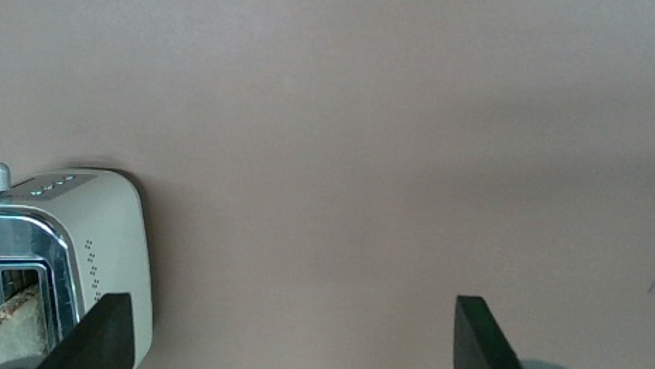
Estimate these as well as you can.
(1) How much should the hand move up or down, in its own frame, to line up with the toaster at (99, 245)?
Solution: It's 92mm down.
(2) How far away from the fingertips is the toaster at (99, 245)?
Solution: Distance from the fingertips to the toaster at (99, 245): 435mm.
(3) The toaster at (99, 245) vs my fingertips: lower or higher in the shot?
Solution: The toaster at (99, 245) is higher in the shot.
